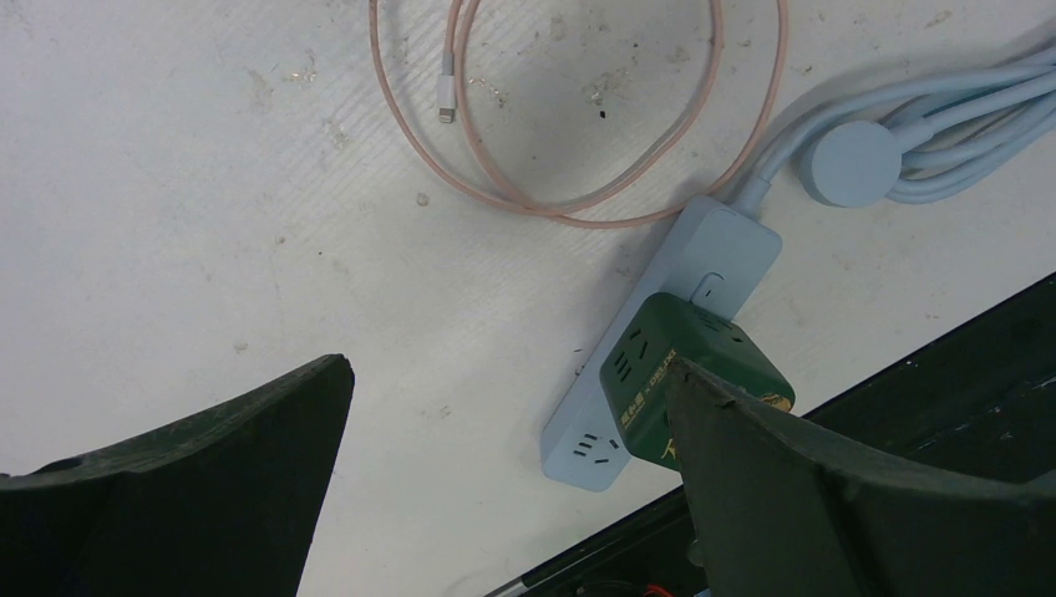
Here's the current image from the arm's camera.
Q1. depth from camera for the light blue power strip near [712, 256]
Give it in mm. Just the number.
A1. 249

